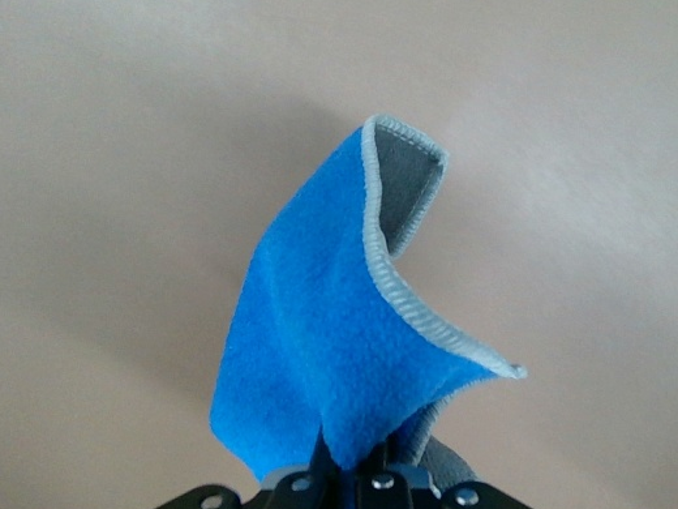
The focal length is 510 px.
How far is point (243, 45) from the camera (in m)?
0.42
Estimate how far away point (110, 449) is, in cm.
50.5
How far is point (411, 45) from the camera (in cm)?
39.7
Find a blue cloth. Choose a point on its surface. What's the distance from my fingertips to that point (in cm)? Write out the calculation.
Where the fingertips would meet: pixel (355, 439), depth ≈ 16.4 cm
Blue cloth: pixel (335, 347), depth ≈ 15.1 cm
Forward = object depth − fingertip depth = 15.1 − 16.4 = -1.3 cm
Right of the fingertips ≈ -0.5 cm
Down from the fingertips ≈ -3.2 cm
Distance = √(forward² + right² + down²) = √((-1.3)² + (-0.5)² + (-3.2)²) = 3.5 cm
